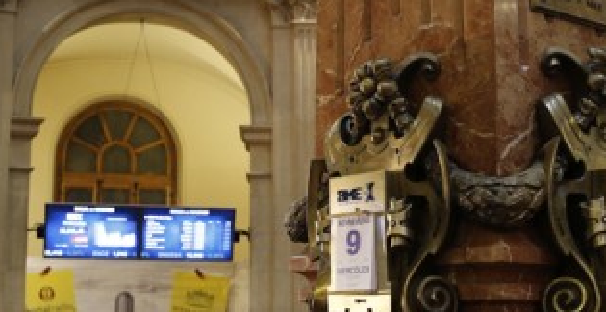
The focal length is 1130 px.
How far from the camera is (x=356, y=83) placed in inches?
162

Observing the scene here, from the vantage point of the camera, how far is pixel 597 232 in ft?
12.5

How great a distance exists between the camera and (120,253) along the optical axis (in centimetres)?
1290

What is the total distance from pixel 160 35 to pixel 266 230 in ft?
14.2

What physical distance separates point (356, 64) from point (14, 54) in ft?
27.9

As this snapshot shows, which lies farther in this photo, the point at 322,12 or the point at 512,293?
the point at 322,12

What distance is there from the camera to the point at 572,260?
3853mm

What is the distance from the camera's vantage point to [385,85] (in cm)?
397

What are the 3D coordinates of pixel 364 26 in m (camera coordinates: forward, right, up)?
(4.47, 0.24, 0.51)

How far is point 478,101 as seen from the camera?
395 centimetres

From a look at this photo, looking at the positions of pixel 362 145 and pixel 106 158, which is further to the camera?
pixel 106 158

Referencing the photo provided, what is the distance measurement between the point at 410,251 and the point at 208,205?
535 inches

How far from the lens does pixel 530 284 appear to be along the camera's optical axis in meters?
3.85

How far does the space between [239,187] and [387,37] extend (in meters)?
13.3

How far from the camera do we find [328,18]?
468 cm

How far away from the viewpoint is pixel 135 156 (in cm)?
1739

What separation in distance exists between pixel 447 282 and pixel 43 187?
44.4ft

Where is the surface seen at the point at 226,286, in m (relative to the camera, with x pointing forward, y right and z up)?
(15.13, -1.03, -1.74)

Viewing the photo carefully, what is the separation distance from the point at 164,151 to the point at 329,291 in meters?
13.8

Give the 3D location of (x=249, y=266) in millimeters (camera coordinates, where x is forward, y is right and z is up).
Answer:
(13777, -659, -1351)

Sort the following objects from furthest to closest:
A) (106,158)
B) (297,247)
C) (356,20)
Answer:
(106,158) > (297,247) > (356,20)

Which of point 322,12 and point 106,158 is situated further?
point 106,158

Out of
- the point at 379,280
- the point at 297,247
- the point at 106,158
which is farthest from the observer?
the point at 106,158
